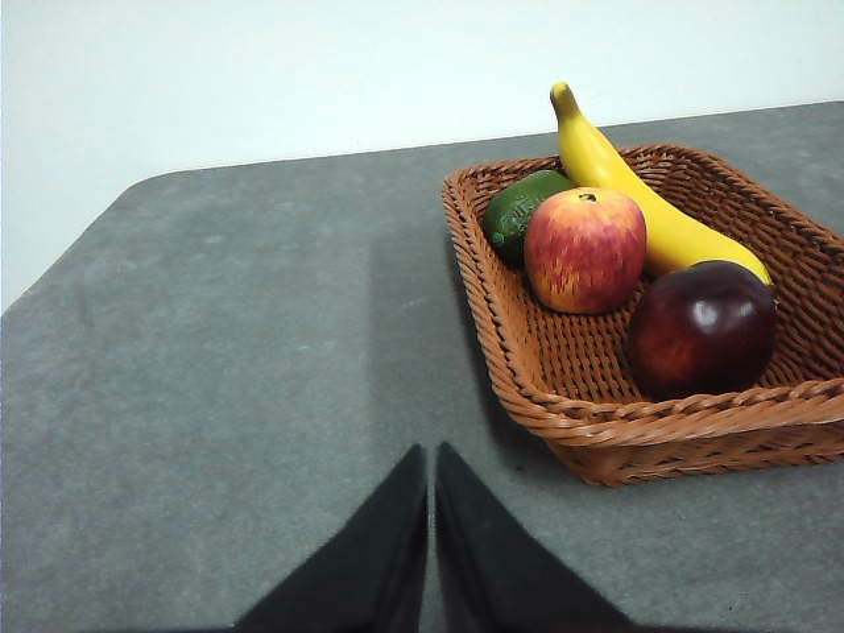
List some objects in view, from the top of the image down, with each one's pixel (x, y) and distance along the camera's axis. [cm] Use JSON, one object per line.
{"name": "green avocado", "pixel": [507, 216], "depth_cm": 38.7}
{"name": "yellow banana", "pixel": [675, 240], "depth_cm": 35.1}
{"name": "dark red apple", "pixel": [706, 326], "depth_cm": 25.7}
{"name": "brown wicker basket", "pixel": [566, 379], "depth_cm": 31.1}

